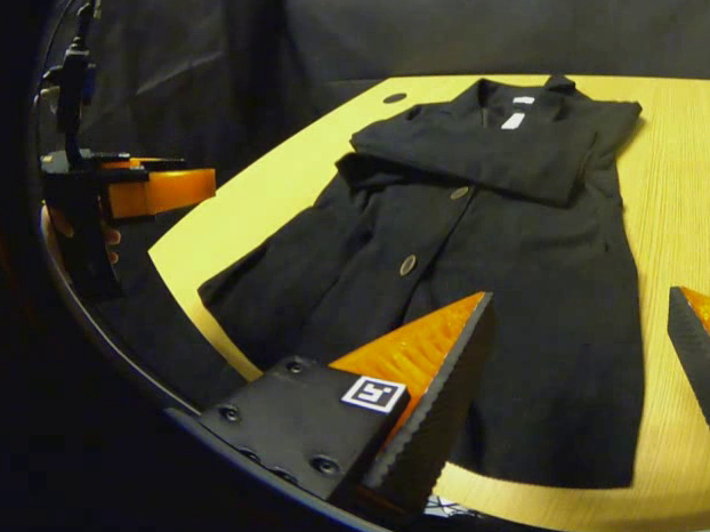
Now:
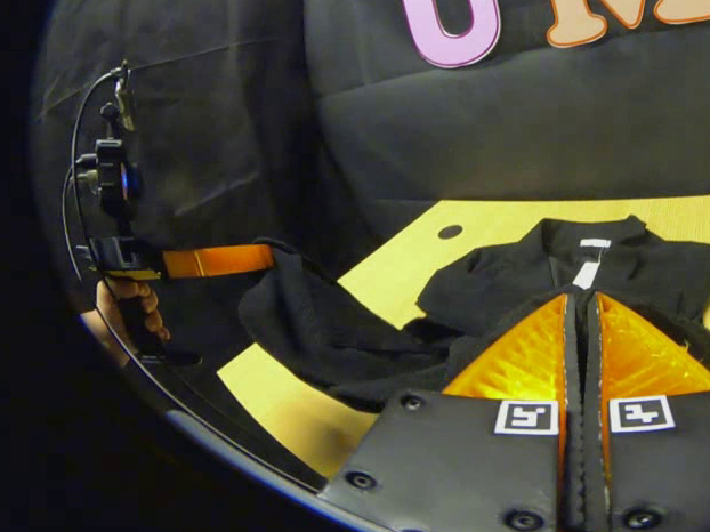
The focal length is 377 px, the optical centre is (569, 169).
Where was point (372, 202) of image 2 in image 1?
[324, 84]
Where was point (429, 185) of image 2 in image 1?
[380, 64]
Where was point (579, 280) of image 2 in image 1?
[507, 124]
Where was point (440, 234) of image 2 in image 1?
[384, 100]
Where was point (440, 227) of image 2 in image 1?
[385, 95]
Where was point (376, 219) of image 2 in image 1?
[324, 98]
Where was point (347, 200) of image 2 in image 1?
[300, 83]
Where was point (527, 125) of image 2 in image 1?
[479, 7]
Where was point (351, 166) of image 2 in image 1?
[309, 53]
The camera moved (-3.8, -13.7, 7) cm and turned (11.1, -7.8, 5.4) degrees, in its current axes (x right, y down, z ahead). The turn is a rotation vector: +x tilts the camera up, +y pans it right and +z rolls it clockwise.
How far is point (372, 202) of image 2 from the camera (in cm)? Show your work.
In image 1: (324, 84)
Lens distortion: too large to triangulate
Estimated depth ≈ 109.1 cm
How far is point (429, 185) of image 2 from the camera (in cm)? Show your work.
In image 1: (380, 64)
Lens distortion: too large to triangulate
Estimated depth ≈ 96.3 cm
